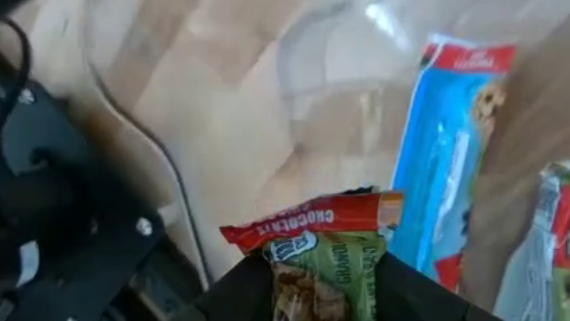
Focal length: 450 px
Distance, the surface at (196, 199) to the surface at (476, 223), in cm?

roughly 15.0 centimeters

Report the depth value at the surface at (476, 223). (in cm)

20.0 centimeters from the camera.

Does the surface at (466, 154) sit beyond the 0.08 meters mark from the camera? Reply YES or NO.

YES

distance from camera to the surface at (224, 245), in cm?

It's roughly 26.0 centimeters from the lens.

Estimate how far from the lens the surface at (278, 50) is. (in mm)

Looks like 223 millimeters.

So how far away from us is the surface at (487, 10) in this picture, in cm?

Its depth is about 18.3 centimeters.

